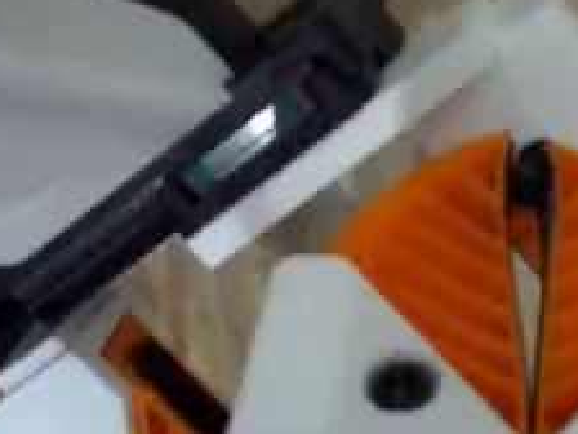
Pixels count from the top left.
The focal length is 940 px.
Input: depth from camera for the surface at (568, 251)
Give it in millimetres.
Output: The depth is 163mm.
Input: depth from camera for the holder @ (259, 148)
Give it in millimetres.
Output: That's 183mm.
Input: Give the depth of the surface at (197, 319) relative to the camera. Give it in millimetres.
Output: 456mm or so.
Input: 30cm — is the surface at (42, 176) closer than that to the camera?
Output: yes
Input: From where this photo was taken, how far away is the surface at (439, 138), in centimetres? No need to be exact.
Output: The surface at (439, 138) sits about 19cm away.
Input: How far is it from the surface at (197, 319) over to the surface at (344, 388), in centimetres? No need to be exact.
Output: Approximately 32cm.
